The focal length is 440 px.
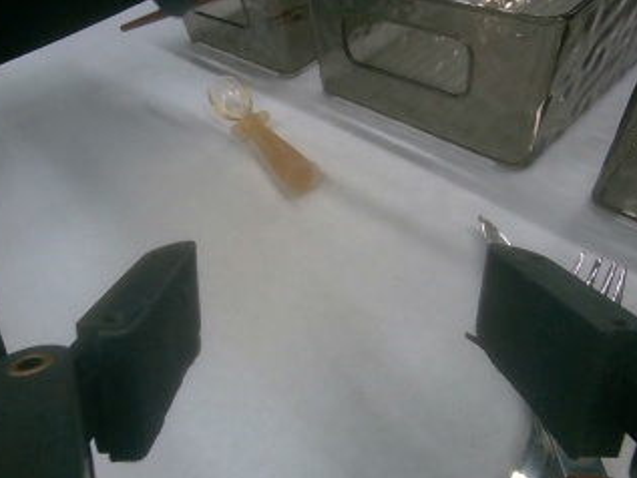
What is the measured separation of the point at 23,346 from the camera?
199 mm

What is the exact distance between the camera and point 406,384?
0.533ft

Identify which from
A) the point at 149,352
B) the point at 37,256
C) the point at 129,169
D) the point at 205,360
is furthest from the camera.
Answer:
the point at 129,169

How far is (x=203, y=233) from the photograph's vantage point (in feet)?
0.757

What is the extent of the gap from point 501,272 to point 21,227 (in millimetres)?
276

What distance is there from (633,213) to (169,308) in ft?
0.651

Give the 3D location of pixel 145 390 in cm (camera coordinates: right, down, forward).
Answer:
(-2.7, 2.4, 6.7)

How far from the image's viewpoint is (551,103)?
0.202 metres

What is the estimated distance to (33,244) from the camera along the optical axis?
246 millimetres

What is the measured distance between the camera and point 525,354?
8.5 cm

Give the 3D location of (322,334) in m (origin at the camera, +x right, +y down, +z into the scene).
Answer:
(0.002, 0.039, 0.181)

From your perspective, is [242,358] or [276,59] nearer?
[242,358]

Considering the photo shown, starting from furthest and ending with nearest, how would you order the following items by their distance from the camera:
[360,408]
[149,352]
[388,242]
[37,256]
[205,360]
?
[37,256] → [388,242] → [205,360] → [360,408] → [149,352]

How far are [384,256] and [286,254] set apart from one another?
4.7cm

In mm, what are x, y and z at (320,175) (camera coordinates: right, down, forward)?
(1, -36, 248)

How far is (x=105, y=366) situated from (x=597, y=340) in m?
0.073

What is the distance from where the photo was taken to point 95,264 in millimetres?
228

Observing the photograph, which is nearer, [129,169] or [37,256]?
[37,256]

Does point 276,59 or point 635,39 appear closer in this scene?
point 635,39

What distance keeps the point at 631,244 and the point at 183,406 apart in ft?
0.642

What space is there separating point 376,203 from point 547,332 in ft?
0.498

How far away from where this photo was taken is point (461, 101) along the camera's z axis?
0.727ft

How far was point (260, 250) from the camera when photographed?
0.217 meters
